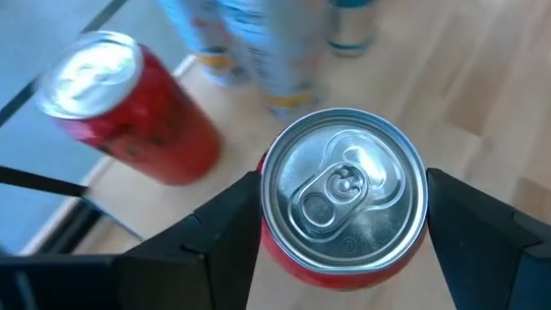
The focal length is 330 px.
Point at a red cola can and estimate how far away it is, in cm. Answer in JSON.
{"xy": [346, 189], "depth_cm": 10.1}
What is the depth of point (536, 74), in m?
0.335
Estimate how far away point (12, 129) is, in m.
1.344
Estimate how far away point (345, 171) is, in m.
0.104
